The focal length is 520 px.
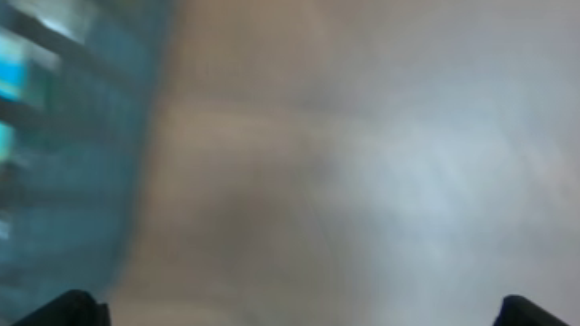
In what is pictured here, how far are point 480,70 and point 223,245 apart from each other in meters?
0.249

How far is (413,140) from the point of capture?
41.1 cm

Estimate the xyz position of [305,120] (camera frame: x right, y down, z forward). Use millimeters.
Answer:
(12, -35, 422)

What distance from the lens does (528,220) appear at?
39.7cm

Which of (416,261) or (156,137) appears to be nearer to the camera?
(416,261)

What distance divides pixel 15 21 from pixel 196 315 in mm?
274

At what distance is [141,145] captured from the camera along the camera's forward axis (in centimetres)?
43.4

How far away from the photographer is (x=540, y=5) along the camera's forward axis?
1.342 feet

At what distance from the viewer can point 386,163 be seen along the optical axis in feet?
1.352

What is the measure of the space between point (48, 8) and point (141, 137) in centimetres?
12.7

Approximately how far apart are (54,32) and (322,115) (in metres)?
0.225

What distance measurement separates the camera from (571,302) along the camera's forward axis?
38.9cm

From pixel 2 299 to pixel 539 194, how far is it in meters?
0.423

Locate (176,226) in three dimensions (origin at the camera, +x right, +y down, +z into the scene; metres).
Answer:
(-0.093, 0.052, 0.427)

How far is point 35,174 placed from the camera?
411 millimetres

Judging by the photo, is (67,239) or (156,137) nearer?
(67,239)

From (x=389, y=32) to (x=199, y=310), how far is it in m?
0.273

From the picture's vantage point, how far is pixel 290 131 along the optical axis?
1.387 feet

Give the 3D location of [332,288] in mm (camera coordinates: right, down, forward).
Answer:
(33, 98, 409)

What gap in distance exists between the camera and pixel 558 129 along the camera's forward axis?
1.311ft
